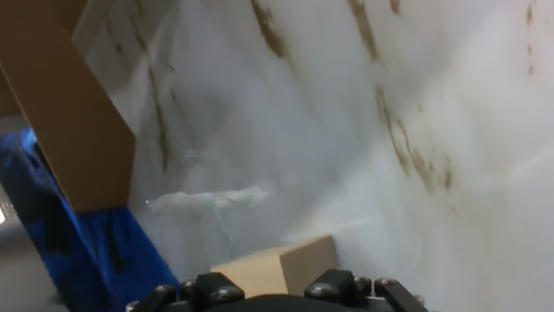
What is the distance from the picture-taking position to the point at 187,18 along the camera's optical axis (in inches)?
16.17

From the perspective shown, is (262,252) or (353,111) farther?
(262,252)

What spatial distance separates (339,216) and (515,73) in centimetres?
13.8

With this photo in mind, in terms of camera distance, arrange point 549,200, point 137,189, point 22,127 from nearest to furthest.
point 549,200 → point 137,189 → point 22,127

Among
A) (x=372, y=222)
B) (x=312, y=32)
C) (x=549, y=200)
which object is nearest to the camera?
(x=549, y=200)

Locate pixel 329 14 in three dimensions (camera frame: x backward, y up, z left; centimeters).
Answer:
(-32.4, 9.4, -3.5)

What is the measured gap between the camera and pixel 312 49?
335 millimetres

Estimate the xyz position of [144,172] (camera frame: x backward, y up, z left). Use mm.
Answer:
(-457, -15, 122)

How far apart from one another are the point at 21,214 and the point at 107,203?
3.71 inches

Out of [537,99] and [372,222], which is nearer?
[537,99]

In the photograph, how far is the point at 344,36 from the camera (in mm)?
318

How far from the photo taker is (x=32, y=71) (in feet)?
1.24

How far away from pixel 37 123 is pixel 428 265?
308 mm

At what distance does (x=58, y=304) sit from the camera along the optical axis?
0.45 metres

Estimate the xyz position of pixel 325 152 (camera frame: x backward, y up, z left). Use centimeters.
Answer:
(-33.2, 0.3, -3.3)

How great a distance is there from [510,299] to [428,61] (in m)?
0.14

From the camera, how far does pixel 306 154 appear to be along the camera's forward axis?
0.34 m

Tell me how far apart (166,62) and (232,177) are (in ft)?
0.41

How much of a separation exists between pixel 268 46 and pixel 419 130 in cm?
13.0

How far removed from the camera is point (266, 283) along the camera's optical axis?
0.29m

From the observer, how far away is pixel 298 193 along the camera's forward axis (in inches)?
13.72

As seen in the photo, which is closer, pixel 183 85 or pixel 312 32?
pixel 312 32

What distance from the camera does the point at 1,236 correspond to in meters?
0.47
